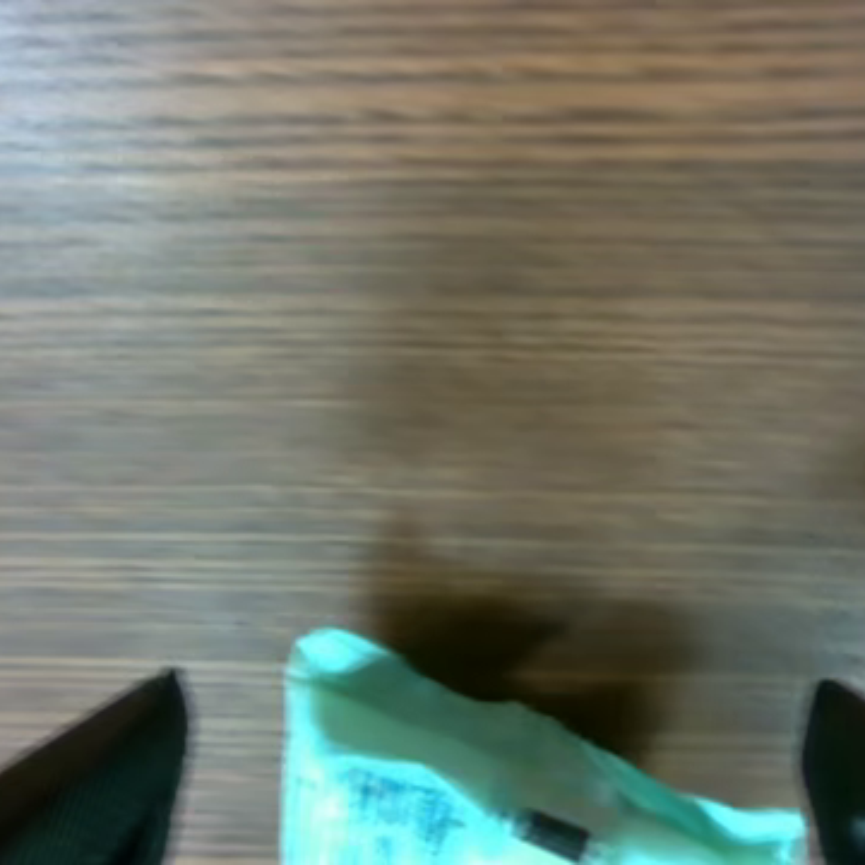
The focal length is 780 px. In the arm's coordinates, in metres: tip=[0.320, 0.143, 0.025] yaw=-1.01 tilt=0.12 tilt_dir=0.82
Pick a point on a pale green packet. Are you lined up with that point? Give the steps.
Pale green packet: at (436, 777)
Spot straight below the gripper: (501, 573)
Offset right in the picture ≈ -0.008 m
Offset up in the picture ≈ -0.015 m
Picture right, in the arm's axes = (cos(yaw), sin(yaw)) = (cos(-1.01), sin(-1.01)) = (0.532, -0.847)
Picture up, in the arm's axes = (-sin(yaw), cos(yaw)) = (0.847, 0.532)
Move = offset right * picture right + offset up * picture up = -0.008 * (0.532, -0.847) + (-0.015) * (0.847, 0.532) = (-0.017, -0.001) m
Goal = tip + move = (0.320, 0.143) + (-0.017, -0.001) = (0.303, 0.142) m
Length of the move = sqrt((-0.017)^2 + (-0.001)^2) = 0.017 m
Lined up (within 0.02 m)? 0.017 < 0.02, so yes
